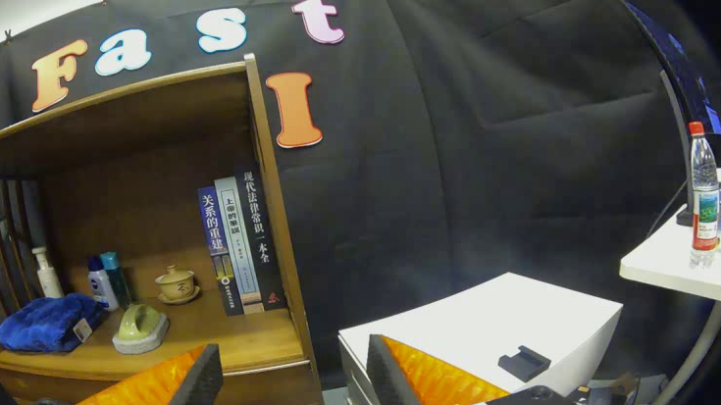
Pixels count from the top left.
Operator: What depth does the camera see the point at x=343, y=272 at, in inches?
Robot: 46.1in or so.
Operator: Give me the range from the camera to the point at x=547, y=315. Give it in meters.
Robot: About 0.549m from the camera.
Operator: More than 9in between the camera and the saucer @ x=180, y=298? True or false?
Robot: True
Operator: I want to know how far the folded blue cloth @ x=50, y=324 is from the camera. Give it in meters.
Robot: Approximately 0.289m.
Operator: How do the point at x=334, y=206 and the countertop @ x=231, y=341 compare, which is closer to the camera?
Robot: The countertop @ x=231, y=341, by the look of it.
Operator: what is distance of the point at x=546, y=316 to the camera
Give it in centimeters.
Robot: Estimated at 54.6cm.
